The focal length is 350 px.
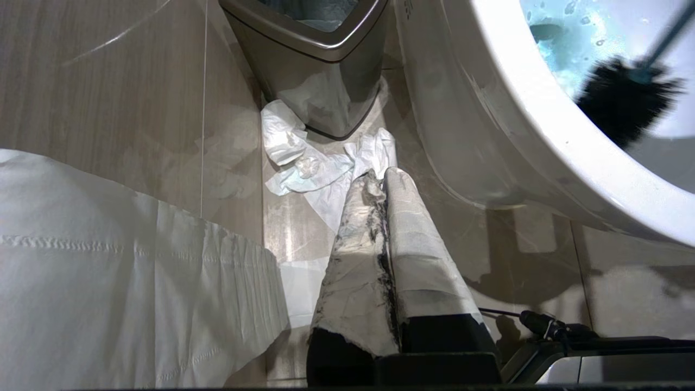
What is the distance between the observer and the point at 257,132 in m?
0.753

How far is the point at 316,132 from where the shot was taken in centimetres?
78.7

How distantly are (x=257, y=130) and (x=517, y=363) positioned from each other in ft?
2.064

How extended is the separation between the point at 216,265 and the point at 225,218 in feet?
1.014

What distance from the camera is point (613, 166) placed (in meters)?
0.298

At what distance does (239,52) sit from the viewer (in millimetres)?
675

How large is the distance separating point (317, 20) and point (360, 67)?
10.6 cm

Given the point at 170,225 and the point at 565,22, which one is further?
the point at 565,22

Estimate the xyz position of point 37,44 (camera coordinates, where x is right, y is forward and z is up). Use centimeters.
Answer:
(-20.7, 23.1, 9.9)

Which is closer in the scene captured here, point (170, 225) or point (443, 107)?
point (170, 225)

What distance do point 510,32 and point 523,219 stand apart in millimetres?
507

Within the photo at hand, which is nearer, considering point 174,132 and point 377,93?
point 174,132

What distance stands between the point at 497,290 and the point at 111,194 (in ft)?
2.359

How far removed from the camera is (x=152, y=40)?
36.7 centimetres

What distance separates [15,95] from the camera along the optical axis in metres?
0.211

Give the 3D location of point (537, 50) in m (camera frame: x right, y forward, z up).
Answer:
(0.172, 0.328, 0.135)

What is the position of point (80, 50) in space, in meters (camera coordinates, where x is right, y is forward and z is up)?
(-0.208, 0.266, 0.110)

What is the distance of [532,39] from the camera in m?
0.331

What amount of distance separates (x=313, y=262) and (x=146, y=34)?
19.09 inches

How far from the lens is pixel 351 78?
576 millimetres

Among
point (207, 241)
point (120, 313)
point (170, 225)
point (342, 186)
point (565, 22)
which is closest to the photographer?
point (120, 313)

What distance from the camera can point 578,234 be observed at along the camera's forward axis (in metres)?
0.738

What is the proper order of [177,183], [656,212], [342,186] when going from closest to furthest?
1. [656,212]
2. [177,183]
3. [342,186]
